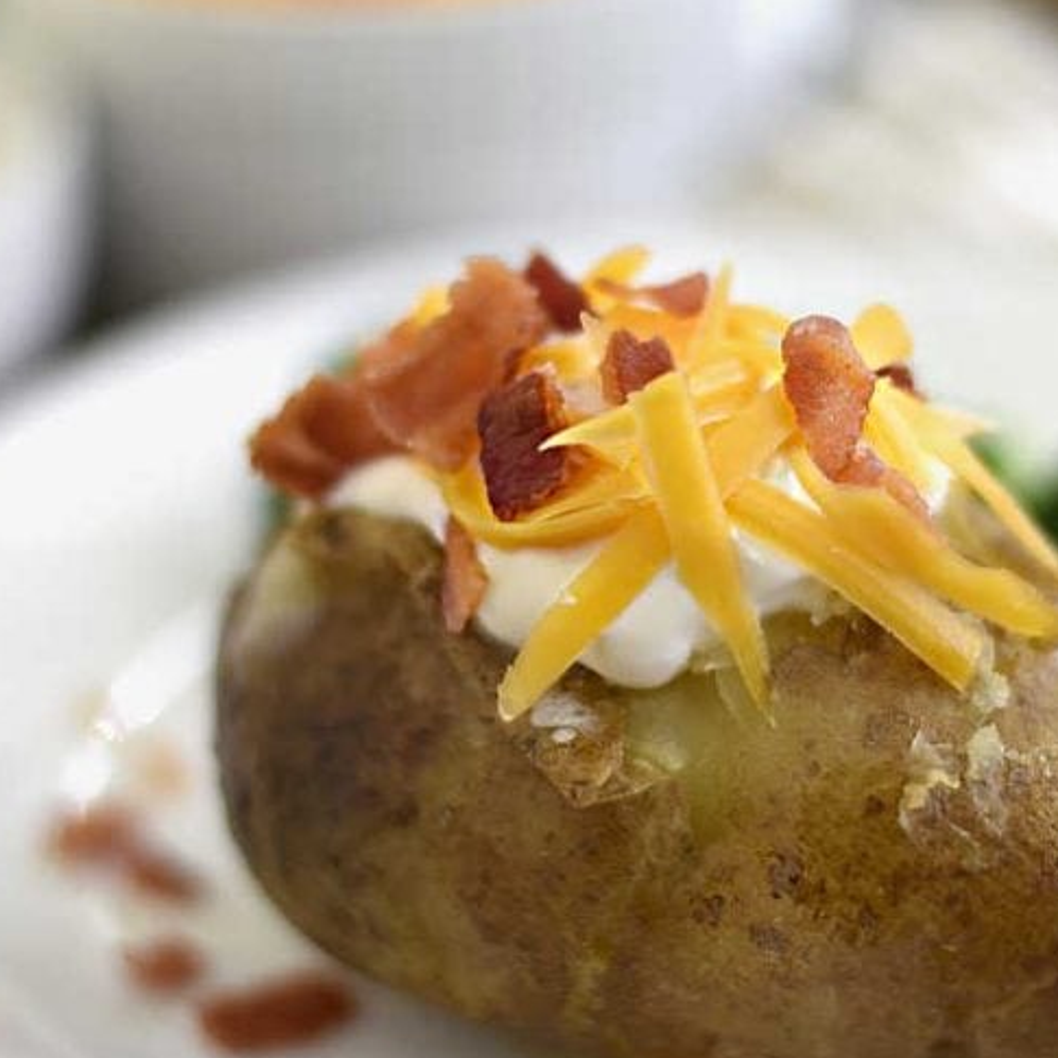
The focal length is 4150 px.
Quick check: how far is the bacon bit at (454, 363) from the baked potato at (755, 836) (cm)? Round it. 6 centimeters
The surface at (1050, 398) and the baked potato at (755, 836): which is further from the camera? The surface at (1050, 398)
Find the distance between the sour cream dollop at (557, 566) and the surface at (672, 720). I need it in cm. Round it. 2 centimeters
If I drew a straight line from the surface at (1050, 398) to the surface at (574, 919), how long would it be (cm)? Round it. 16 centimeters
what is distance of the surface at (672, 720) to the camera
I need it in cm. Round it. 43 centimeters
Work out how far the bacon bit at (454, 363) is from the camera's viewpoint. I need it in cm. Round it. 45 centimeters
